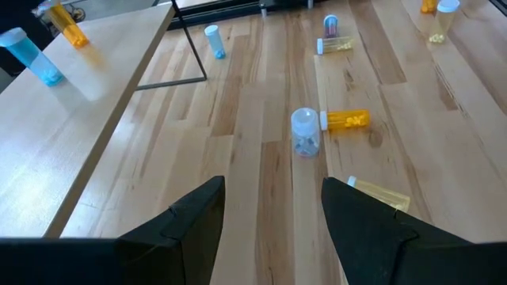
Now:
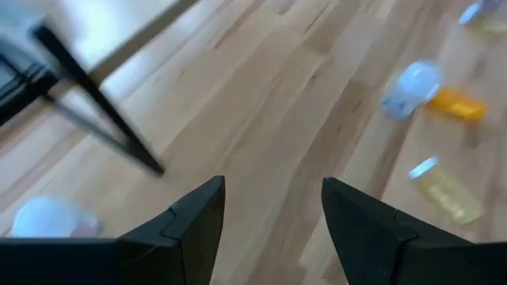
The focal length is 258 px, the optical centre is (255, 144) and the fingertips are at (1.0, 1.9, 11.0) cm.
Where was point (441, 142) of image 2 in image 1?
[354, 154]
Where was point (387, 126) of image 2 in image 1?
[308, 165]
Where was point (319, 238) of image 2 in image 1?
out of view
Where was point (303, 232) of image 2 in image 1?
out of view
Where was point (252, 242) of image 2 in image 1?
out of view
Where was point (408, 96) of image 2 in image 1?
[309, 134]
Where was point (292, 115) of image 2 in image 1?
[230, 192]
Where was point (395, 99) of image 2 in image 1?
[303, 139]
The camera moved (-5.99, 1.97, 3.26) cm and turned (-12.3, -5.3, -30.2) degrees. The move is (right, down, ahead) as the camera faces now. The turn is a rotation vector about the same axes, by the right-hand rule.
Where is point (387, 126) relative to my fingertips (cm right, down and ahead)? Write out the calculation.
Match in image 1: (308, 165)
Lens distortion: small
With the camera's turn undone = (308, 165) rotated by (12.3, 5.3, 30.2) degrees = (328, 142)
Shift in x = 328 - 387 = -59 px
Pixels from centre = 328 - 255 = 73 px
Depth = (focal length * move right - pixels from centre * move ahead) / shift = (258 * (-5.99) - 73 * 3.26) / (-59) = (-1545.42 - 237.98) / (-59) = -1783.4 / (-59) = 30.2 cm
Right of the camera ~ 15.6 cm
Down from the camera ~ -2.2 cm
Offset = (right, down, depth) - fingertips = (15.6, -2.2, 30.2) - (1.0, 1.9, 11.0) = (14.6, -4.1, 19.2) cm
Is that point where the fingertips would close? no
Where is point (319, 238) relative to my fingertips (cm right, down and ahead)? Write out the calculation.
Match in image 1: out of view, so can't triangulate
Depth by eye ~ 24.0 cm
Right of the camera = (x - centre x) * depth / focal length = (319 - 255) * 24.0 / 258 = 6.0 cm
Down from the camera = (y - centre y) * depth / focal length = (238 - 144) * 24.0 / 258 = 8.7 cm
Offset = (right, down, depth) - fingertips = (6.0, 8.7, 24.0) - (1.0, 1.9, 11.0) = (5.0, 6.8, 13.0) cm
Is that point where the fingertips would close? no
